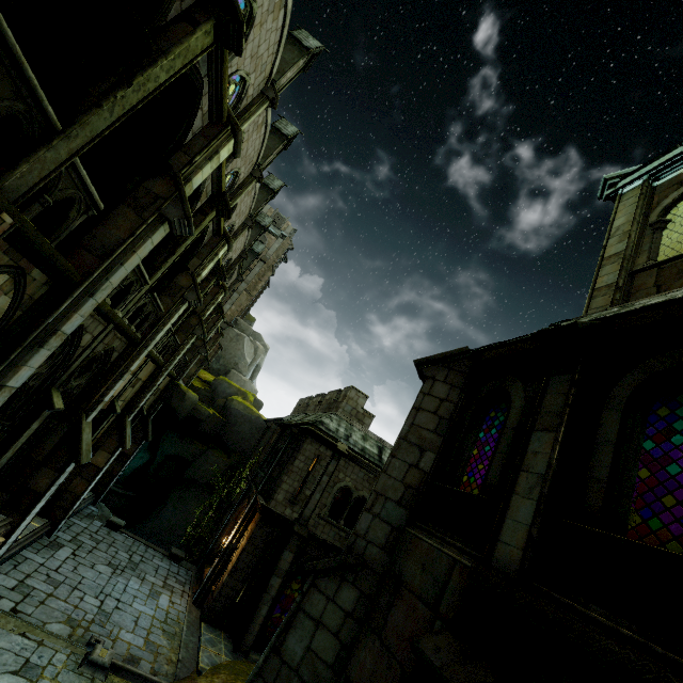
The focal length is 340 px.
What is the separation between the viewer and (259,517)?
56.2 feet

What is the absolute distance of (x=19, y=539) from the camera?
12.9 m

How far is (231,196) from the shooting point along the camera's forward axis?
21406 millimetres

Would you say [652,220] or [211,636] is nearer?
[652,220]

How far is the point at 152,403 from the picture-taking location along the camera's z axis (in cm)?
2278

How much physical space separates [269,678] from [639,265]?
9.44m

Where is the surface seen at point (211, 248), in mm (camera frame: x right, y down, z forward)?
(-5381, -3875, 14172)

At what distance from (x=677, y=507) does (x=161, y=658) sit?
53.3 feet

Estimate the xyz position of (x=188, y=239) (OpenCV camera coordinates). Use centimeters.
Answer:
(-498, -332, 1111)

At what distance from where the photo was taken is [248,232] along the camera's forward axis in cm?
3100

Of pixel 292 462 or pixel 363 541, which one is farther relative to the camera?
pixel 292 462

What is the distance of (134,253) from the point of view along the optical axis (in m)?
7.67

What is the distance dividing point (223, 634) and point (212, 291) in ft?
54.7

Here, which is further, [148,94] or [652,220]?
[652,220]

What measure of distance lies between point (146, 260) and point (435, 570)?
10.8 meters

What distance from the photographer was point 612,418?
3.95 m

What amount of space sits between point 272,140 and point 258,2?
10.8 m

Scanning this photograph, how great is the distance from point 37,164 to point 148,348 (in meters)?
9.06

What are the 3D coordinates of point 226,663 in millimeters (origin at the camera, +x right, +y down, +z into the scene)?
(-4477, 12558, 13328)

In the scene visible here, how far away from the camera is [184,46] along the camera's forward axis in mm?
5824

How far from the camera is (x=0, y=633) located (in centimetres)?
714

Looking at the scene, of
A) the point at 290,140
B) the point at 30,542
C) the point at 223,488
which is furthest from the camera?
the point at 223,488

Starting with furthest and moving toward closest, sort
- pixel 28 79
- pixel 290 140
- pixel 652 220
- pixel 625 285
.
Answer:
1. pixel 290 140
2. pixel 652 220
3. pixel 625 285
4. pixel 28 79
